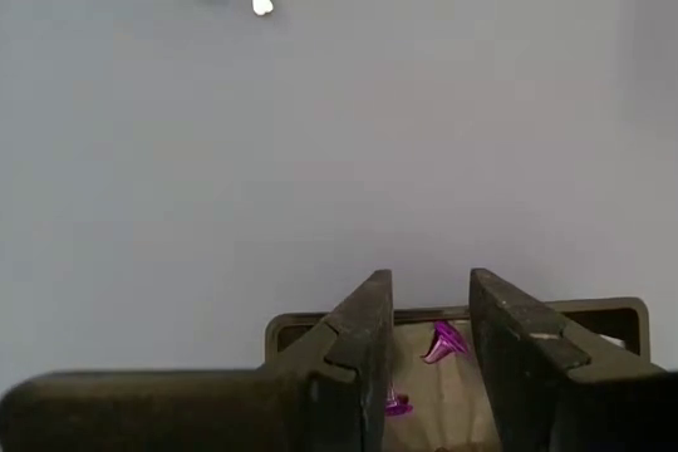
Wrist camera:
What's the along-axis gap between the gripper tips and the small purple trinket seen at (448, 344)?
7.5 cm
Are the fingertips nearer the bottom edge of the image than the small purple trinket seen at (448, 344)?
no
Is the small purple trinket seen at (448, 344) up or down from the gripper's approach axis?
down
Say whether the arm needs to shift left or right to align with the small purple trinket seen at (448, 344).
right
